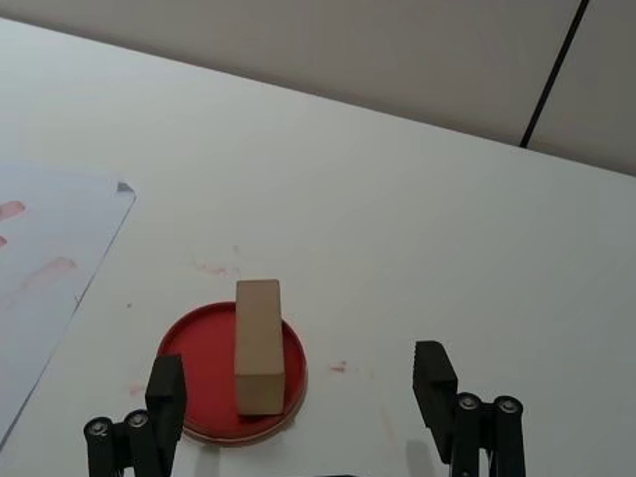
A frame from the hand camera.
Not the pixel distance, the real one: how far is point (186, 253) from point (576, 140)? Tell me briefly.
They're about 291 mm apart.
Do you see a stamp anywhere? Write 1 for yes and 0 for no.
1
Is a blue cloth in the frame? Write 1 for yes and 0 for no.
0
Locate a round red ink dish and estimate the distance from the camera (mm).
(205, 334), 258 mm
